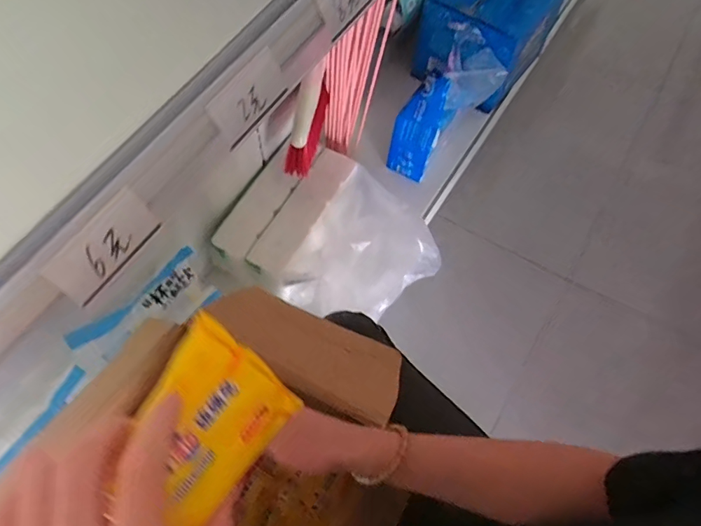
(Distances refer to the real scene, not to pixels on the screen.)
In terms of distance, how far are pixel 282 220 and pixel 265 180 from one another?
9.7 cm

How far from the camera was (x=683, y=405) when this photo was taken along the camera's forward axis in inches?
56.35

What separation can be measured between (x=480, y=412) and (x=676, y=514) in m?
1.290

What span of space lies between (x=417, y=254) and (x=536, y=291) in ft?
2.023

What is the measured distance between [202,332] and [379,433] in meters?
0.196

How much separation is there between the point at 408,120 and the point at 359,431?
921 mm

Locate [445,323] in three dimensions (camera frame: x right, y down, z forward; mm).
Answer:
(323, 211, 1658)

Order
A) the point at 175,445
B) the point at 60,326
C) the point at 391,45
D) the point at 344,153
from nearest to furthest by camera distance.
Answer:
1. the point at 175,445
2. the point at 60,326
3. the point at 344,153
4. the point at 391,45

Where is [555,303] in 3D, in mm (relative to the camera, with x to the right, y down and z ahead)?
(624, 128, 1485)

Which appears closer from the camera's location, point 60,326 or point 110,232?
point 110,232

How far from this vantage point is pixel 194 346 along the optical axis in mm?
257

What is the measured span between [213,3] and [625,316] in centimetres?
139.4

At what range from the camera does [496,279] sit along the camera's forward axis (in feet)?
4.927

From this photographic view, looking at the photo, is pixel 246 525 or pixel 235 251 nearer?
pixel 246 525

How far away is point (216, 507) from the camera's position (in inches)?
8.95

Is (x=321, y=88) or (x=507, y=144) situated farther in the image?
(x=507, y=144)

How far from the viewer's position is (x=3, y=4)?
42.5 cm

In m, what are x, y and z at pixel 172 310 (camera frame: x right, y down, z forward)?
(-0.339, 0.092, 0.898)

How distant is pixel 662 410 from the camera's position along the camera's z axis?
57.57 inches

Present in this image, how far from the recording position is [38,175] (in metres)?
0.475

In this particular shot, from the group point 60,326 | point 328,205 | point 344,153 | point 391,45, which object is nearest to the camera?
point 60,326

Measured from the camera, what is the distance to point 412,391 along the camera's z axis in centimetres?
52.4

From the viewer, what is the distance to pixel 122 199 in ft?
0.947
